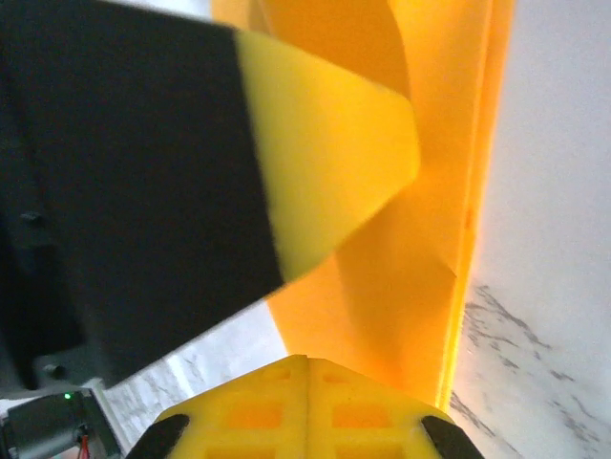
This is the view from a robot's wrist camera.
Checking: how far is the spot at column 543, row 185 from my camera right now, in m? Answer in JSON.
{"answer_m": 0.063}
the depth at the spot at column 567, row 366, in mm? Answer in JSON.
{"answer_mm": 65}
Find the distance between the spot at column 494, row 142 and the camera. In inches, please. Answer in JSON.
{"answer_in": 2.7}
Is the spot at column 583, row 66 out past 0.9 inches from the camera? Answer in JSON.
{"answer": true}
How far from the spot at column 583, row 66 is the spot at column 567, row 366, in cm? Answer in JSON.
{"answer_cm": 4.9}
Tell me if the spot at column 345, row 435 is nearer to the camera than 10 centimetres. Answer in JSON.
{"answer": true}
